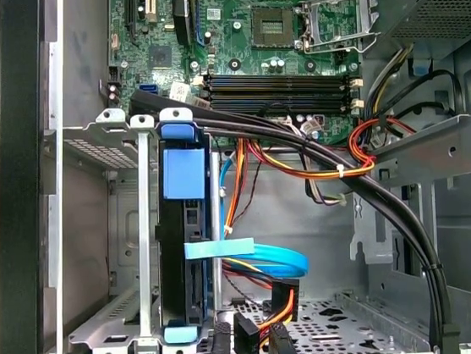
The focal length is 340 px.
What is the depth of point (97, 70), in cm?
29.0
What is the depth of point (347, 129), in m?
0.329
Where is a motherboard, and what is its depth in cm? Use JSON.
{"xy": [243, 56], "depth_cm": 32.6}
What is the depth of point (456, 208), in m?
0.269
